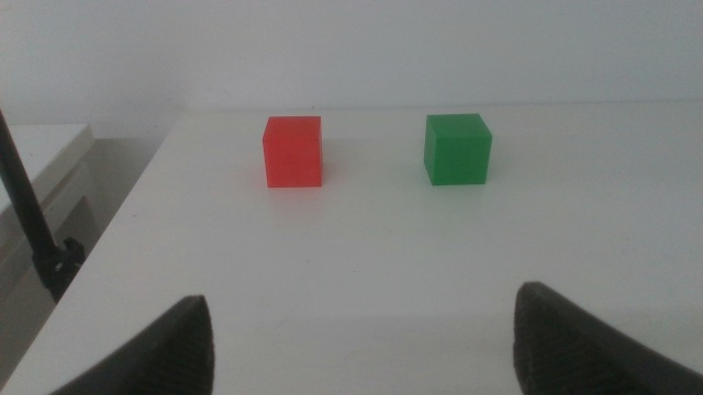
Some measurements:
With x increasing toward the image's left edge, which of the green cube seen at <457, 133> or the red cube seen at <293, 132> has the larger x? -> The red cube
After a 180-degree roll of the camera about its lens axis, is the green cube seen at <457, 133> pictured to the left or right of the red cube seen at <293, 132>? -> Left
